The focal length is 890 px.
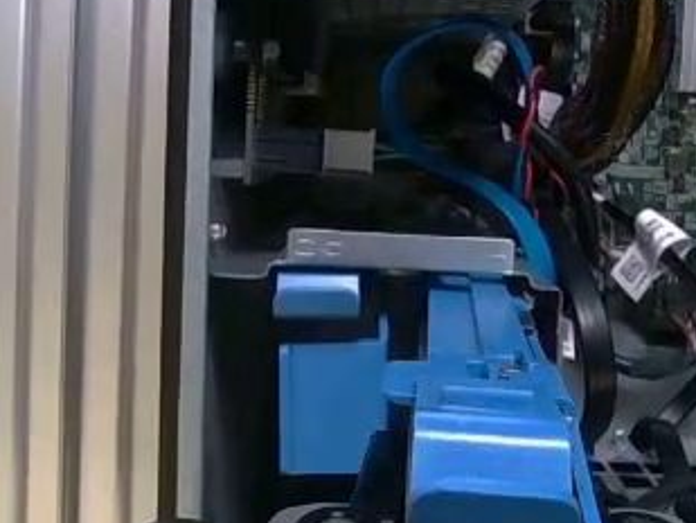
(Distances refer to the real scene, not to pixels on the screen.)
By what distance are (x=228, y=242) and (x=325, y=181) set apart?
0.044 meters

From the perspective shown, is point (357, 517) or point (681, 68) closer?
point (357, 517)

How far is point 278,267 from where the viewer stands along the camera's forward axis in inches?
6.88

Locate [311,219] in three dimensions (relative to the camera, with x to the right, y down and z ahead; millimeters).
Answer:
(-8, -10, 202)

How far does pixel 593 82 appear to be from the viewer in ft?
0.784

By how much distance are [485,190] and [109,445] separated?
0.635 ft

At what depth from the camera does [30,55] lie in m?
0.326

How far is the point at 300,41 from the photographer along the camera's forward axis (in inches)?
7.85

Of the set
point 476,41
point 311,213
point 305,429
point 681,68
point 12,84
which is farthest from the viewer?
point 12,84

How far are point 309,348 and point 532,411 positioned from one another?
2.61 inches

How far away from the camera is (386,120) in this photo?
0.759 ft

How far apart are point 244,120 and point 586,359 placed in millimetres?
96

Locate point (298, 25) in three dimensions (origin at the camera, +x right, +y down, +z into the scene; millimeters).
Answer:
(-11, -53, 197)

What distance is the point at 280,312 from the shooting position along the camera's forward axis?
0.169 meters

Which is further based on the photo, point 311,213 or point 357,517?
point 311,213

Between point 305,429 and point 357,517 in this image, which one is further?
point 305,429

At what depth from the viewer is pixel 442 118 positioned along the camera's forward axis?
24.5 centimetres

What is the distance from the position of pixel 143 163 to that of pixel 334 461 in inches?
7.29

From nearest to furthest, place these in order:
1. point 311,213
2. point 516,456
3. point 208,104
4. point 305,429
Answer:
point 516,456
point 208,104
point 305,429
point 311,213

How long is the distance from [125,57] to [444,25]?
0.496 ft

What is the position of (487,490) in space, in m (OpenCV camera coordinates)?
(0.016, 0.025, 0.101)

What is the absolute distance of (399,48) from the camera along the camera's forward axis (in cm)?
23.3

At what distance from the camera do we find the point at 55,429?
342 mm
